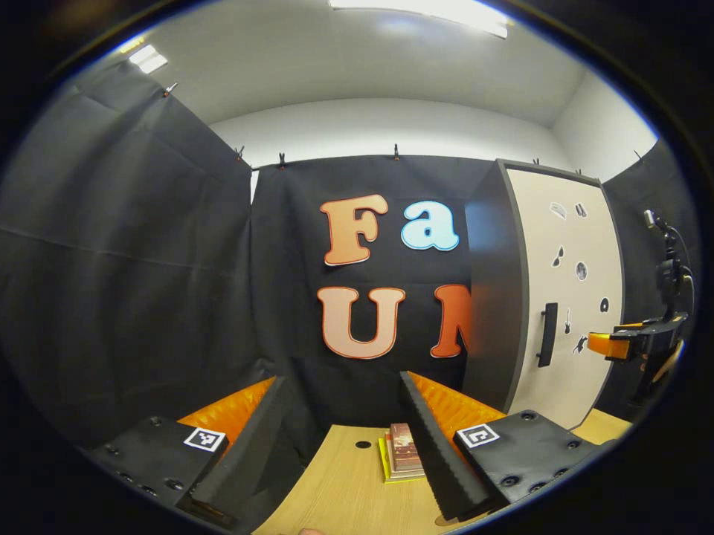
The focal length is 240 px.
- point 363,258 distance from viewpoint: 96.0 cm
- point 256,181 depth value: 112.2 cm
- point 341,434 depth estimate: 72.5 cm
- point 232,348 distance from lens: 76.0 cm
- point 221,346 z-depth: 69.6 cm
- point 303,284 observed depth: 98.9 cm
